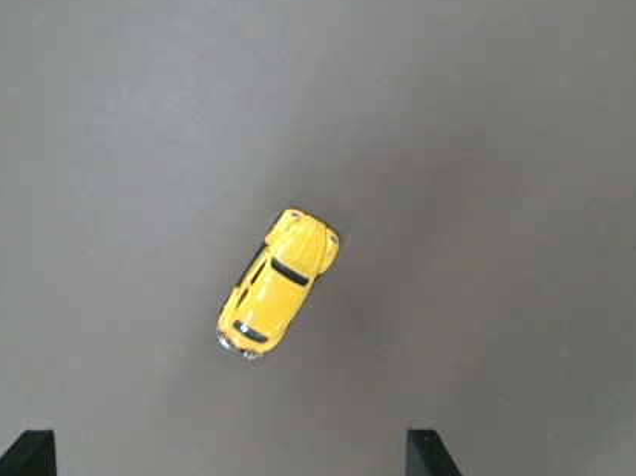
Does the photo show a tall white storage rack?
No.

